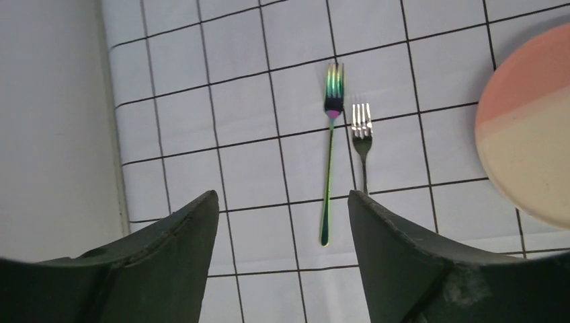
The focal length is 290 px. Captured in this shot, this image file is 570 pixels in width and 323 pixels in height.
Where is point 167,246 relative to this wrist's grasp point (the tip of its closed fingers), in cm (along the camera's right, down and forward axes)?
(-3.4, 0.7, -6.4)

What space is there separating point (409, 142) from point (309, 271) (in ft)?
0.635

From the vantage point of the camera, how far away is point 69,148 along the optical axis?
38.5 centimetres

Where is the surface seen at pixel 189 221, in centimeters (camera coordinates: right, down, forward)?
(-3.5, 2.1, 10.5)

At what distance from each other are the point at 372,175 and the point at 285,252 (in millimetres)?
143

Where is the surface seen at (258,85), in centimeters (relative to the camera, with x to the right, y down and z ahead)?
(-3.5, -9.7, 36.4)

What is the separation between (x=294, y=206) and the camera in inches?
14.02

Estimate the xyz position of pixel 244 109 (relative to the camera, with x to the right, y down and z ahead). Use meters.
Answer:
(-0.054, -0.068, 0.368)

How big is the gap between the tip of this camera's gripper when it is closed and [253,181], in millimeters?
221

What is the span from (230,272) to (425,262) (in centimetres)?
34.6

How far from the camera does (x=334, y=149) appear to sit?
1.133ft

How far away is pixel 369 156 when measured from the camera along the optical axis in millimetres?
337

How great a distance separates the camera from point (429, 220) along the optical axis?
1.064 feet

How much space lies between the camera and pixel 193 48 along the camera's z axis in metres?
0.382

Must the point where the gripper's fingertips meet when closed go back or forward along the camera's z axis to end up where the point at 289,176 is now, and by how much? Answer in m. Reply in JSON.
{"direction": "forward", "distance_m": 0.208}

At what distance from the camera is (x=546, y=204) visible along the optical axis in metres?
0.294

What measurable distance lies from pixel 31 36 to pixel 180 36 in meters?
0.176

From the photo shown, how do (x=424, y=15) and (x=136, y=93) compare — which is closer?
(x=424, y=15)

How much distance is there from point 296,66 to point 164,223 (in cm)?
29.4

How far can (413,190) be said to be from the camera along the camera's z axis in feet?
1.074

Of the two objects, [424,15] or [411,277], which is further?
[424,15]

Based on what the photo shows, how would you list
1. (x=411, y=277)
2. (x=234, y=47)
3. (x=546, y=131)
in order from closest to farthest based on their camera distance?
(x=411, y=277), (x=546, y=131), (x=234, y=47)

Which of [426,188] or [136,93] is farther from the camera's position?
[136,93]

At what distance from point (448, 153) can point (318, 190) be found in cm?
15.1

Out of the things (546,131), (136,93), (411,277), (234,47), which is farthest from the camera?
(136,93)

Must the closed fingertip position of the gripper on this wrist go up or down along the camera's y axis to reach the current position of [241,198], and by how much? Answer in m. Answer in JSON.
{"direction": "down", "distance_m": 0.028}

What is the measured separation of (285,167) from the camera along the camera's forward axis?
0.358 m
